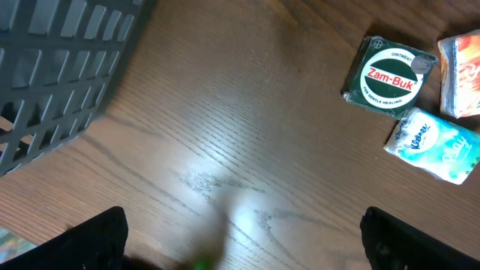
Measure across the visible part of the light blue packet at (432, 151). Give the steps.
True span: about 5.0 cm
Opposite edges: (424, 169), (447, 121)
Apparent span = sqrt((447 - 424)^2 + (169 - 121)^2) = 53 px
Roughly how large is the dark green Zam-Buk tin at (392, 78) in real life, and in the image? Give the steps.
True span: about 6.5 cm
Opposite edges: (352, 65), (421, 88)
Apparent span = sqrt((421 - 352)^2 + (88 - 65)^2) = 73 px
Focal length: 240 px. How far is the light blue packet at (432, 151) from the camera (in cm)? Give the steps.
Distance from the camera = focal length * true span / apparent span = 240 * 5.0 / 53 = 22.6 cm
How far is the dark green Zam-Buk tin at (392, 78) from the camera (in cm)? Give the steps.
Distance from the camera = focal length * true span / apparent span = 240 * 6.5 / 73 = 21.4 cm
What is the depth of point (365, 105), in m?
0.238
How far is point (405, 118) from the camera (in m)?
0.239
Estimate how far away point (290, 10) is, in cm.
24.7
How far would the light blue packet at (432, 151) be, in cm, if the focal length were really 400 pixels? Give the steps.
Distance from the camera = focal length * true span / apparent span = 400 * 5.0 / 53 = 37.7 cm
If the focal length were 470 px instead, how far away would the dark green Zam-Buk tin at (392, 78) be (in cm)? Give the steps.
Distance from the camera = focal length * true span / apparent span = 470 * 6.5 / 73 = 41.8 cm
